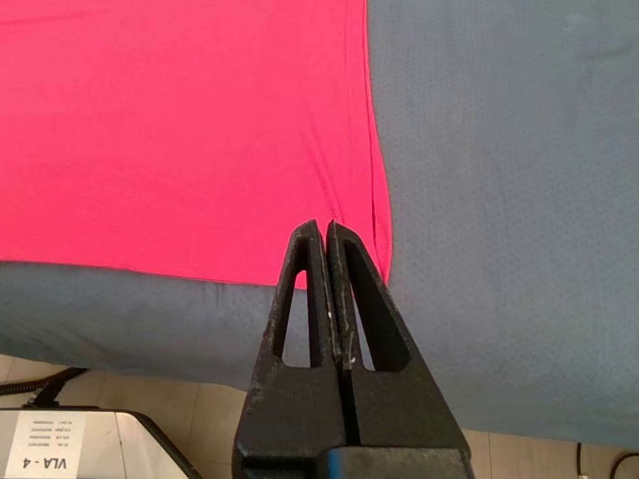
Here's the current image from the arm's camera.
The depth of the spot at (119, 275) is 15.7 inches.
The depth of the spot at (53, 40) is 18.1 inches.
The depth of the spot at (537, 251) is 17.8 inches.
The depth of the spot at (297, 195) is 17.2 inches.
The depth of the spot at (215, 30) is 19.8 inches.
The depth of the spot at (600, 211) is 18.6 inches.
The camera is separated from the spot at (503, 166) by 18.9 inches.
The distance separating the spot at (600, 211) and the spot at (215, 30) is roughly 18.6 inches.
